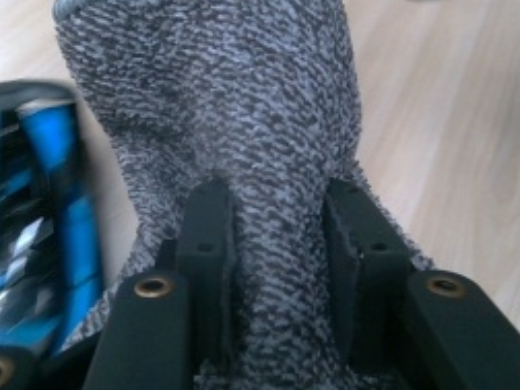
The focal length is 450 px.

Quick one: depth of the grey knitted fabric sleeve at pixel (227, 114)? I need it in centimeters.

Roughly 8.2 cm.

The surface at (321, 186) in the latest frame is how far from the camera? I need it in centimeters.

8.4 cm from the camera.

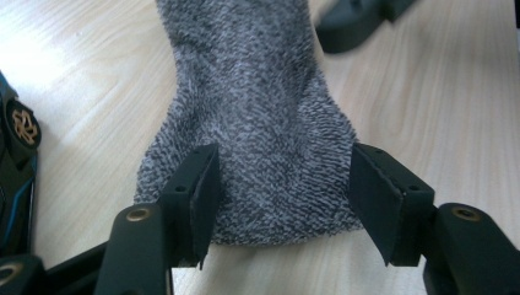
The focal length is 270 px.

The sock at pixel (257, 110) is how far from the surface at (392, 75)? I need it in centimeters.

~11.8 cm

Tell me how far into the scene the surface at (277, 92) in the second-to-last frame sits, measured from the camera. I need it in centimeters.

Looks like 8.1 cm.

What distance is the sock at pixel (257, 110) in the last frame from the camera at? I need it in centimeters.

Estimated at 10.4 cm.

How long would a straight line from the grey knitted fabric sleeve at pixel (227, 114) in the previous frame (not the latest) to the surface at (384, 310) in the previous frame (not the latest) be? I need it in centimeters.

Estimated: 4.3 cm.

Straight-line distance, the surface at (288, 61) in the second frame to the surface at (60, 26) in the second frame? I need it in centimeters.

Somewhere around 16.1 cm.

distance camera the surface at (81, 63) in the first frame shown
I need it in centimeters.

Maybe 9.2 cm.

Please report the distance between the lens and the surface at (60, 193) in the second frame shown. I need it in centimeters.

I'd say 12.3 cm.

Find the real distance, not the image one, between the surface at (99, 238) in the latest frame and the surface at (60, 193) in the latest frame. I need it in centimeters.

approx 3.1 cm

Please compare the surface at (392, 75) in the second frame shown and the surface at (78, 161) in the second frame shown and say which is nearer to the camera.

The surface at (78, 161) in the second frame shown is closest.

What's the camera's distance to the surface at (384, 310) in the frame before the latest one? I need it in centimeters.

It's 7.2 cm away.

